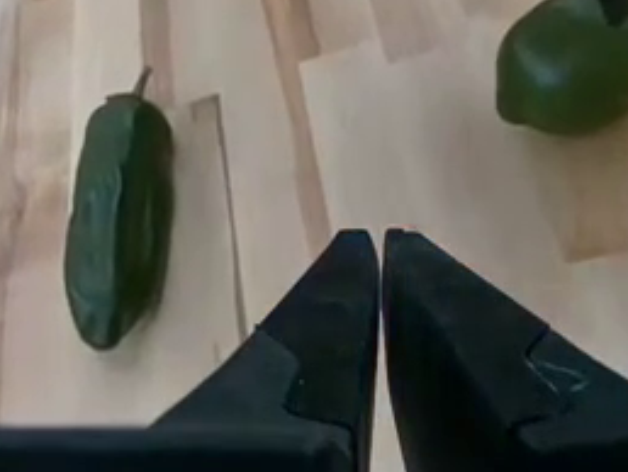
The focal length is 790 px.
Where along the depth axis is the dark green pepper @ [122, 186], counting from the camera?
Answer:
approx. 35.5 centimeters
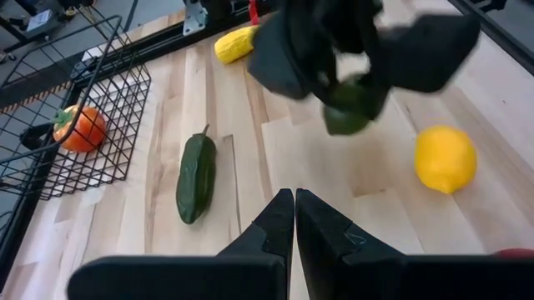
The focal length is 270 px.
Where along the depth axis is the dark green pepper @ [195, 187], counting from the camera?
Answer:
approx. 32.9 centimeters
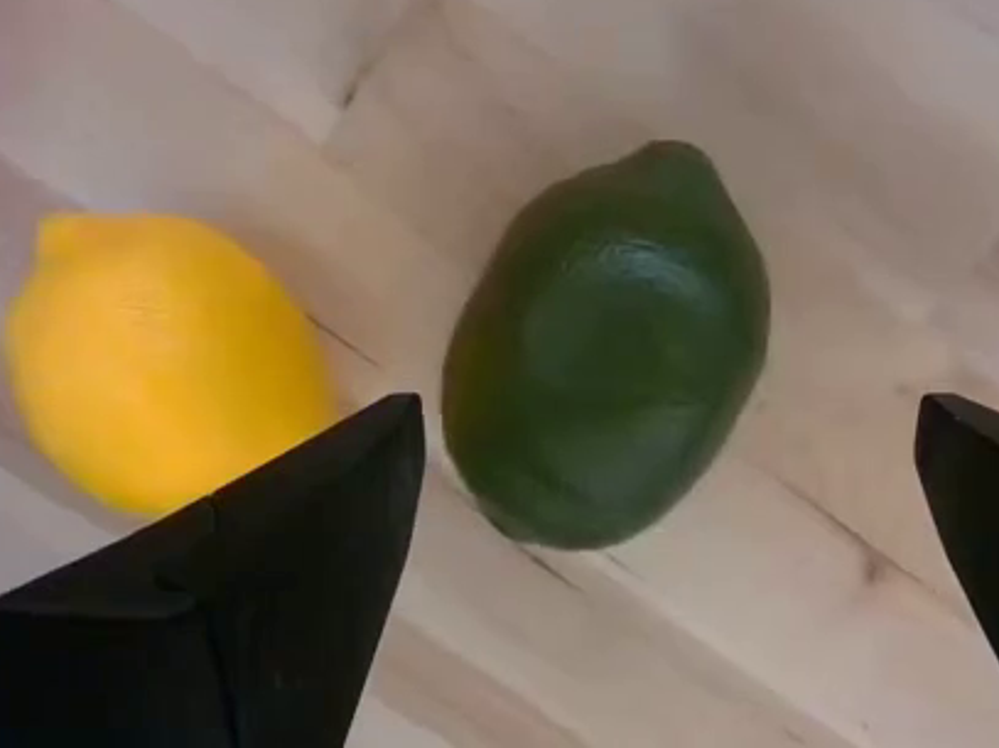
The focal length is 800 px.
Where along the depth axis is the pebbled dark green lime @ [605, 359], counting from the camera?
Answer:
approx. 12.3 centimeters
